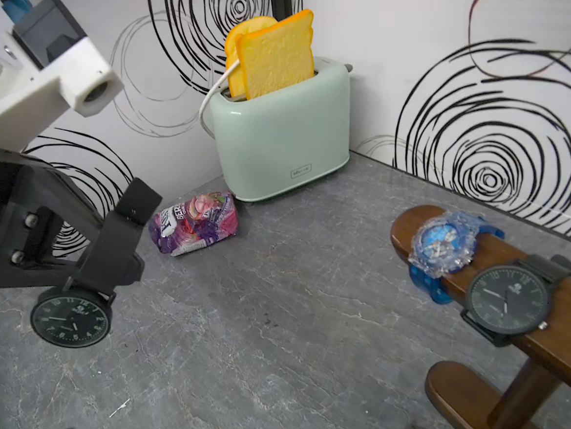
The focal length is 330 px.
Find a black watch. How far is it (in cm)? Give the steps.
Location: (509, 291)
Edge pixels: (483, 335), (545, 258)
Size in the image = sqrt((545 - 483)^2 + (335 - 258)^2) = 99 px
Physical size: about 5.7 cm
Distance = focal length * physical size / size in the image = 330 * 5.7 / 99 = 19.0 cm
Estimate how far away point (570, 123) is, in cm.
38.9
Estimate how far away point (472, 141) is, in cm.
48.8
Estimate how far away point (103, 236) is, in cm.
18.1
